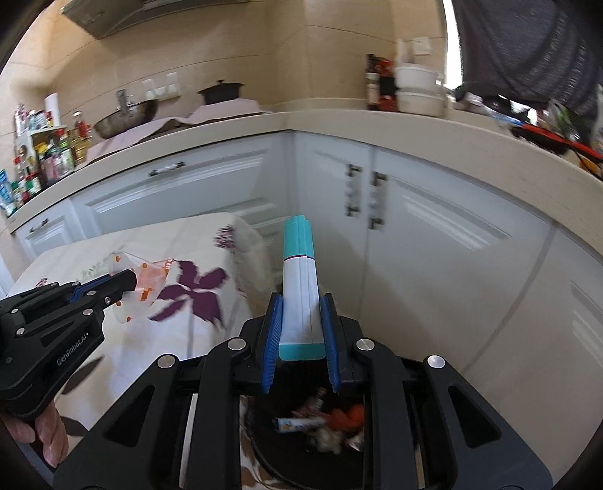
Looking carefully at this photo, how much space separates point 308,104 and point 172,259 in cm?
71.8

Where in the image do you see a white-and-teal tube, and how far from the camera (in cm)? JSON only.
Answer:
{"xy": [300, 287], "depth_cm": 12.6}

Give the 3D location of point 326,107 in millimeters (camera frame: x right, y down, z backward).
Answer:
(91, -504, -755)

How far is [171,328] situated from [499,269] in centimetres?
40.5

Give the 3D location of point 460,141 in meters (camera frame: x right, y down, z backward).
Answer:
(0.185, -0.119, -0.207)

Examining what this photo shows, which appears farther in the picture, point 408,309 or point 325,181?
point 325,181

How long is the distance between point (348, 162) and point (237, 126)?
364 mm

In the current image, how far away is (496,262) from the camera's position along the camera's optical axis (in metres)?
0.228

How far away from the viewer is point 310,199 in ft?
2.448

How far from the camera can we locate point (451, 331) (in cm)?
32.6

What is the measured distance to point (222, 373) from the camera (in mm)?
62

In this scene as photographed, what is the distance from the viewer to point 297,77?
0.767 meters

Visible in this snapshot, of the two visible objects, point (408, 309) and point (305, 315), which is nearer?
point (305, 315)

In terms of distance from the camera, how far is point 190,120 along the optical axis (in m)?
0.607

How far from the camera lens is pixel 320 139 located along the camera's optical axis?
566 millimetres

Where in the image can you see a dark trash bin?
(264, 452)

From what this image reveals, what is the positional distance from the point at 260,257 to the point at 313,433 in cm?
40.9

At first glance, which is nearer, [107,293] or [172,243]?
[107,293]

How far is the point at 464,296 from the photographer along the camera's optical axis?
0.292 m
